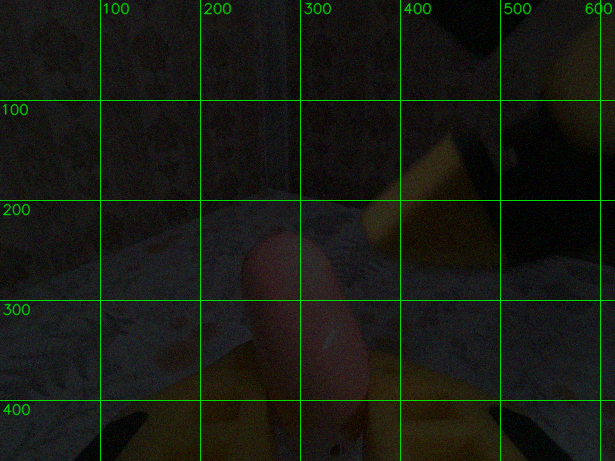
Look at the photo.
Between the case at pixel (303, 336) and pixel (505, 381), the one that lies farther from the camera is pixel (505, 381).
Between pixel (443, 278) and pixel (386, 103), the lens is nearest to pixel (443, 278).
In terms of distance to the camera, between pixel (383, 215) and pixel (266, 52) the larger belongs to pixel (266, 52).
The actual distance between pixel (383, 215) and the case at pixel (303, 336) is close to 8.0 cm.
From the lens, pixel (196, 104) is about 70.3 cm away.
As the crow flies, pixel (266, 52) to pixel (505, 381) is 75.0 cm.
